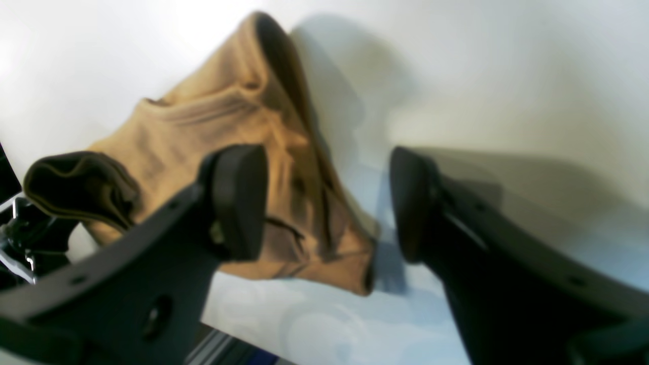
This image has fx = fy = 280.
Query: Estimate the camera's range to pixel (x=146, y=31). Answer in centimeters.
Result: About 16.5 centimeters.
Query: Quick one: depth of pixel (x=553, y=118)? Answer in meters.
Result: About 0.095 meters.
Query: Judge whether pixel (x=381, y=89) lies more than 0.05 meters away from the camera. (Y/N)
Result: Y.
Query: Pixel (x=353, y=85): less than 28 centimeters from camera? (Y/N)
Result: Y.
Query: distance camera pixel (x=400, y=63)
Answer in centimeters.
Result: About 10.8 centimeters.
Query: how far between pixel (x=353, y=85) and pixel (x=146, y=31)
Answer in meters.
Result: About 0.136 meters.
